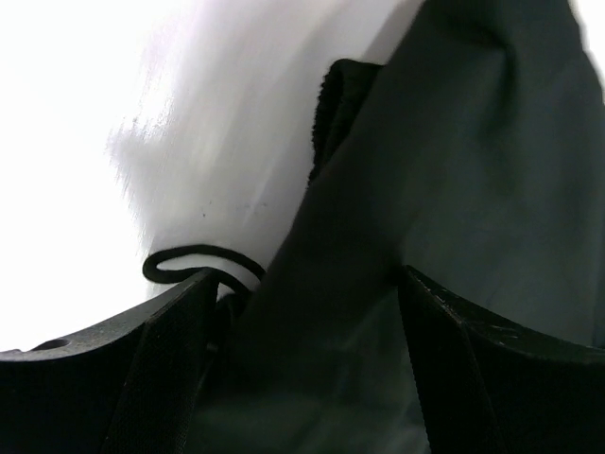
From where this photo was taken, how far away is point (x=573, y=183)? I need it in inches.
It's about 7.2 in away.

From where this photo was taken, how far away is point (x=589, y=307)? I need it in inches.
It's about 8.5 in away.

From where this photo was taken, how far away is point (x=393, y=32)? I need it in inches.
It's about 6.0 in away.

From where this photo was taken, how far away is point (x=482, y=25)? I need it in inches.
It's about 5.5 in away.

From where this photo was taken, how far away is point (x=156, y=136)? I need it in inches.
It's about 5.4 in away.

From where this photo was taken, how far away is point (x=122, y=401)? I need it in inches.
It's about 3.0 in away.

